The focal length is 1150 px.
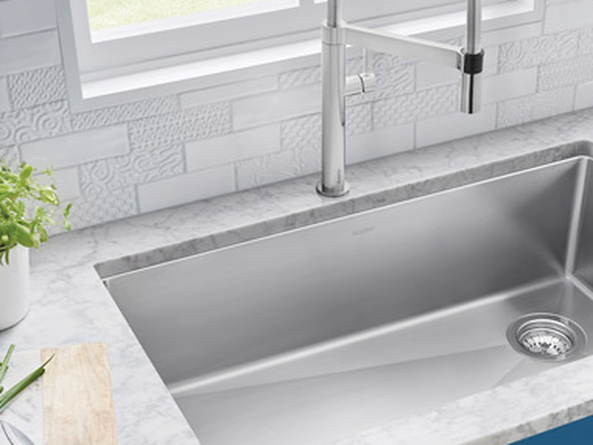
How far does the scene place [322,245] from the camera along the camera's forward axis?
2.05 metres

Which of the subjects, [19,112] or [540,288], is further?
[540,288]

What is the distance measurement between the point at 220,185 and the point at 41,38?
423 millimetres

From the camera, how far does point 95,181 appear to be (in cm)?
197

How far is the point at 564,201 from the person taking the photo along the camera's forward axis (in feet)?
7.29

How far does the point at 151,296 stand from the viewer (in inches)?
76.5

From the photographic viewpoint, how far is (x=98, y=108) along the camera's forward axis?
1.91m

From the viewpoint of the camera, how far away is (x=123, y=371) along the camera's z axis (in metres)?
1.63

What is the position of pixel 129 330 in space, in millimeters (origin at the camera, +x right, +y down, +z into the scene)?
(-246, 161, 1723)

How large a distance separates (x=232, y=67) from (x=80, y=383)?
65 cm

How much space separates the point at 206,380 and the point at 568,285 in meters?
0.74

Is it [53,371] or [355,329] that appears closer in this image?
[53,371]

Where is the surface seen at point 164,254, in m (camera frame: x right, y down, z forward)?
(-0.22, 0.05, 1.94)

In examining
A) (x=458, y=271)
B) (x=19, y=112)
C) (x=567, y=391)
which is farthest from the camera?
(x=458, y=271)

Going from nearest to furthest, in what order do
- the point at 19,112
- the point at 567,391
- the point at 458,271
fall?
the point at 567,391 → the point at 19,112 → the point at 458,271

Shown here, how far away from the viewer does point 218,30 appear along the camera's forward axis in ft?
6.68

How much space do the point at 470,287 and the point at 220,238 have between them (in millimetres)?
532

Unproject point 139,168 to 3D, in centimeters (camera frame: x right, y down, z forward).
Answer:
(-27, -9, 199)

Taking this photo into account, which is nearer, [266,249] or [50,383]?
[50,383]

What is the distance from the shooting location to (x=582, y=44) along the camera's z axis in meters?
2.27

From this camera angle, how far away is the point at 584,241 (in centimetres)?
223

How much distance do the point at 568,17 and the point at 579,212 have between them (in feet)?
1.25

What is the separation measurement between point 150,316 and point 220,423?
0.71ft
